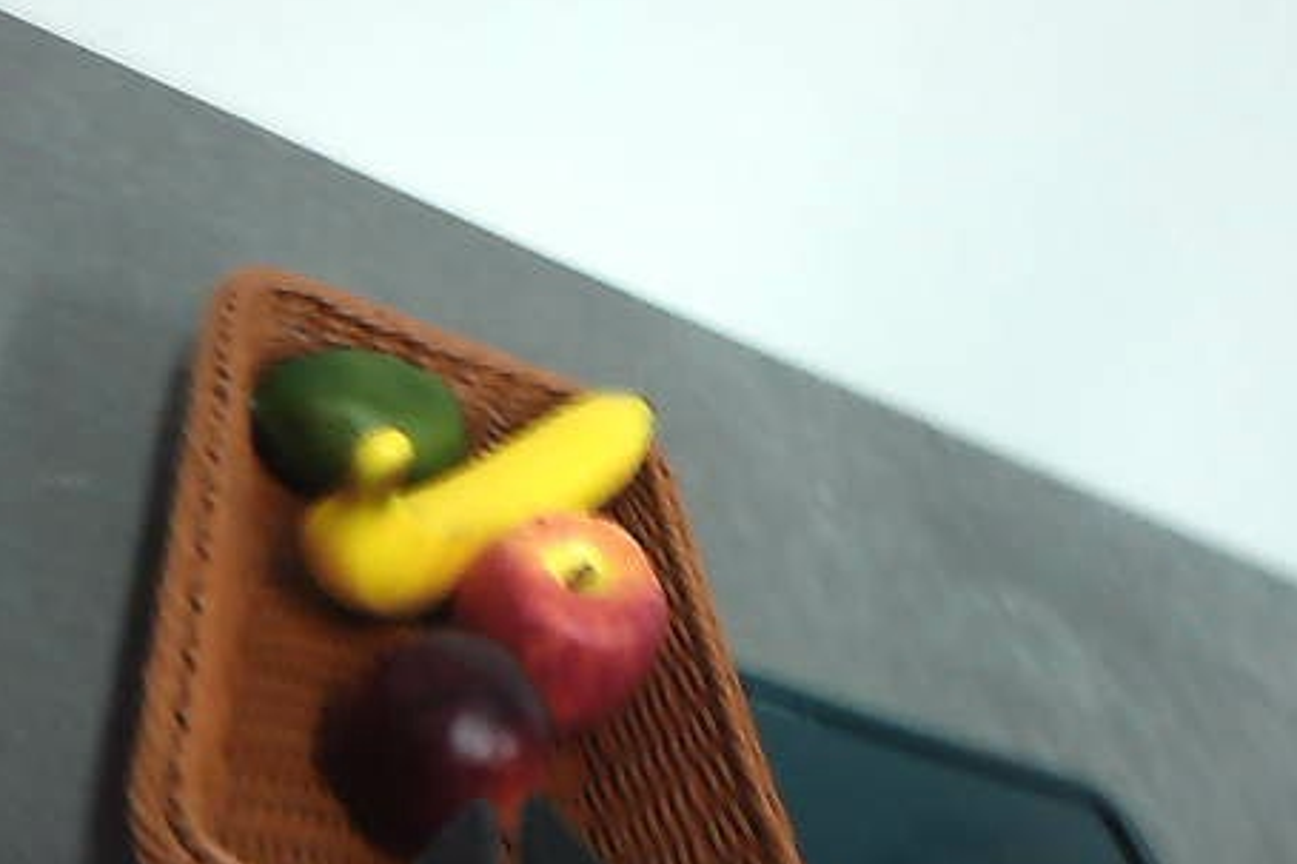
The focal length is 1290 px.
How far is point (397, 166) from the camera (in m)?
0.75
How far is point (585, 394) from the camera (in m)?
0.52
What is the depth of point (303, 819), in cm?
37.4
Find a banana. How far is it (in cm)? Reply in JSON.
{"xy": [389, 551], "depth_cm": 39.7}
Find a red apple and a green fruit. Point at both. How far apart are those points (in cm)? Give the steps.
Red apple: at (565, 588), depth: about 40.9 cm
Green fruit: at (326, 397), depth: about 45.8 cm
Gap across the image: about 10.6 cm
Depth gap = 45.8 - 40.9 = 4.9 cm
Distance = sqrt(gap across the image^2 + depth gap^2) = sqrt(10.6^2 + 4.9^2) = 11.7 cm
